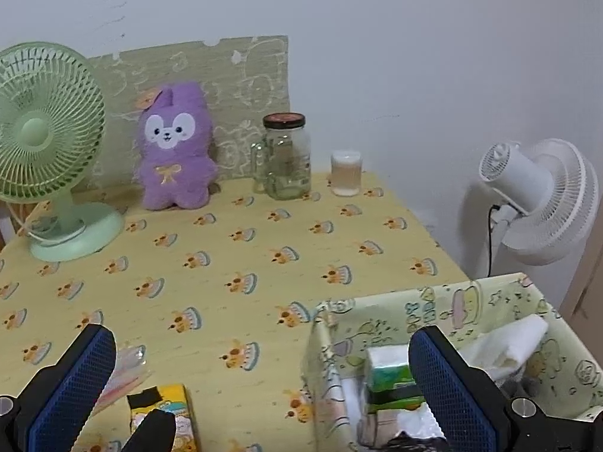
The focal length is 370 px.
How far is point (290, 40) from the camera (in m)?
0.609
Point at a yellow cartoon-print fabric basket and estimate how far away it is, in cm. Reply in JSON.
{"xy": [467, 310], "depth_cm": 26.1}
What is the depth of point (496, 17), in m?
0.591
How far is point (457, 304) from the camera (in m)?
0.259
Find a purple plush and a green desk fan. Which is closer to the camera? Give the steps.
Purple plush: at (176, 170), depth ≈ 59.2 cm
Green desk fan: at (31, 114), depth ≈ 36.4 cm
Compare the depths: 36.4 < 59.2
Closer to the camera: green desk fan
